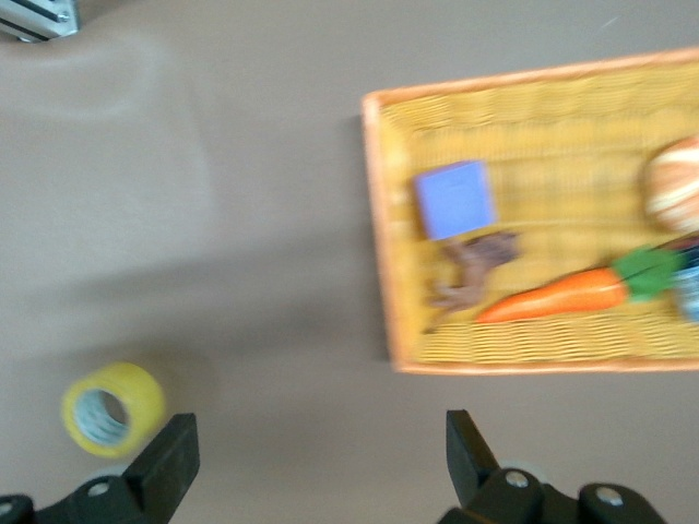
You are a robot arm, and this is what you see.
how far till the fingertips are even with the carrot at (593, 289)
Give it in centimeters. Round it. Around 26 centimeters to go.
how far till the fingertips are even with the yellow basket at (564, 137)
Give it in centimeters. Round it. Around 29 centimeters to go.
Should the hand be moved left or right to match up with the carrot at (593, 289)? Right, judging by the image.
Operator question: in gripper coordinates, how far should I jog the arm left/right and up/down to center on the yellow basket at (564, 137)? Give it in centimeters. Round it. Move the gripper 23 centimeters right and 16 centimeters up.
